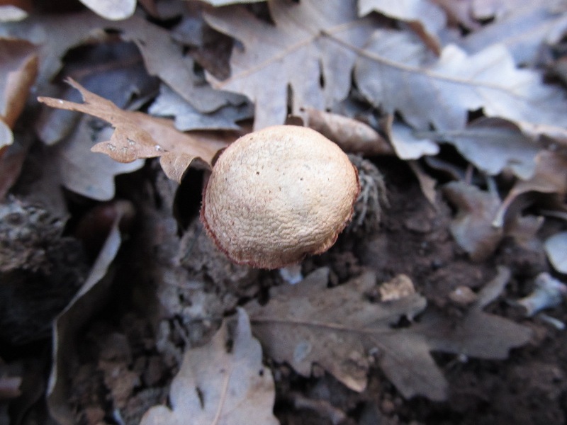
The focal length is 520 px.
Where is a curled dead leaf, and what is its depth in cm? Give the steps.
Position in the image: (144, 135)
Endpoints: (40, 97), (210, 161)
Apparent span = √((210 - 40)² + (161 - 97)²) = 182 px
True span ≈ 4.3 cm
Distance = focal length · true span / apparent span = 520 · 4.3 / 182 = 12.3 cm
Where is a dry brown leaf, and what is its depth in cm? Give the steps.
Position in the image: (371, 332)
Endpoints: (250, 319), (524, 343)
Apparent span = √((524 - 250)² + (343 - 319)²) = 275 px
True span ≈ 7.6 cm
Distance = focal length · true span / apparent span = 520 · 7.6 / 275 = 14.4 cm
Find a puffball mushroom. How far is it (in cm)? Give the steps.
Position in the image: (278, 196)
Endpoints: (208, 231), (349, 162)
Apparent span = √((349 - 208)² + (231 - 162)²) = 157 px
True span ≈ 3.3 cm
Distance = focal length · true span / apparent span = 520 · 3.3 / 157 = 10.9 cm
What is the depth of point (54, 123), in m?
0.150
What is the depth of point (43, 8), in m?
0.157
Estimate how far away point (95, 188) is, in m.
0.148
